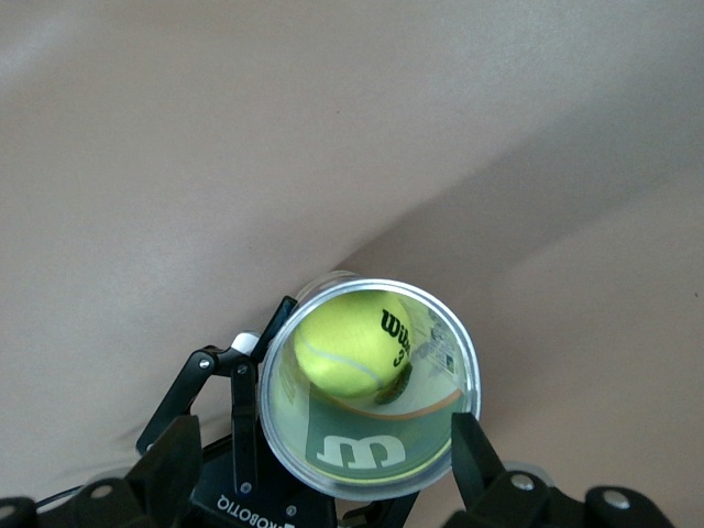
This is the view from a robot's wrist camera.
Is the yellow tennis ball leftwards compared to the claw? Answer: No
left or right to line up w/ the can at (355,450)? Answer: Right
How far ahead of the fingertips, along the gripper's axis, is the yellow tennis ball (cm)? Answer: 3.9 centimeters
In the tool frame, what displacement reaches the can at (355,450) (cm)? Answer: Right: 1.2 centimeters / down: 2.5 centimeters / forward: 2.1 centimeters
